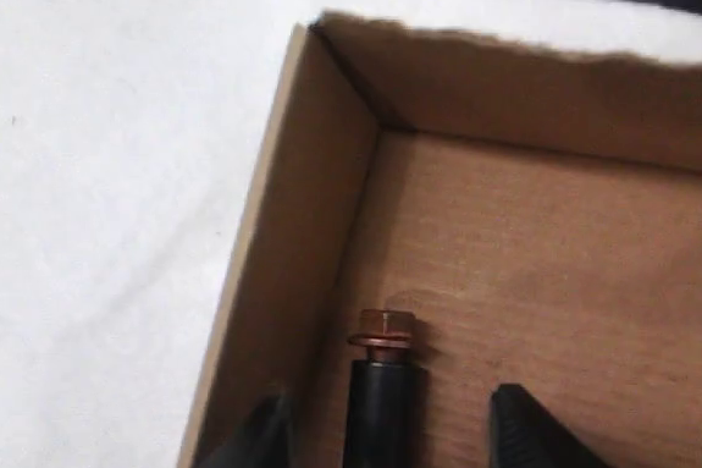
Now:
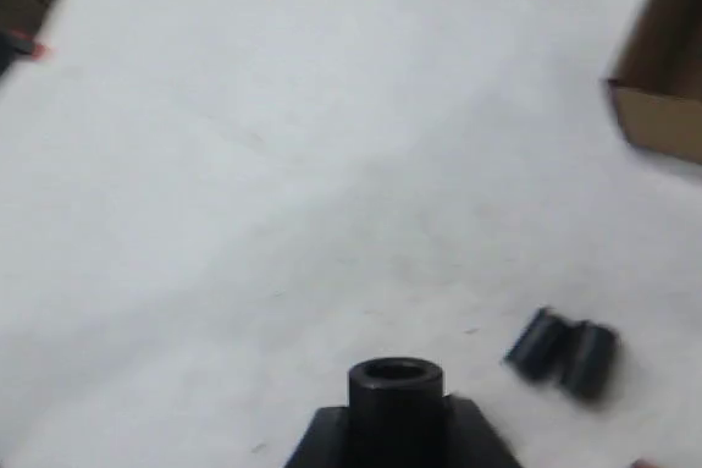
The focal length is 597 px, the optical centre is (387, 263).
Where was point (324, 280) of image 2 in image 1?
out of view
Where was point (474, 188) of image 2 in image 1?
out of view
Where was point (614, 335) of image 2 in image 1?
out of view
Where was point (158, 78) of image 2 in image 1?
out of view
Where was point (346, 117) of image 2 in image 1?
out of view
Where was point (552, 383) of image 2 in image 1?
out of view
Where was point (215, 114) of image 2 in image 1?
out of view
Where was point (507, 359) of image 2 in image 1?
out of view
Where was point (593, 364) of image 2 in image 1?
out of view
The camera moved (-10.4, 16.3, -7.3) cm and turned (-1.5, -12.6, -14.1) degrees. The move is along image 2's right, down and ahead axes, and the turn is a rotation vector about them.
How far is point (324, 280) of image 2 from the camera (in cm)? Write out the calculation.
Same point in image 1: out of view, so can't triangulate
Depth by eye ≈ 30.3 cm
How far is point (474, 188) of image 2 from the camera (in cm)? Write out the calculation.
Same point in image 1: out of view, so can't triangulate
Depth by eye ≈ 27.9 cm
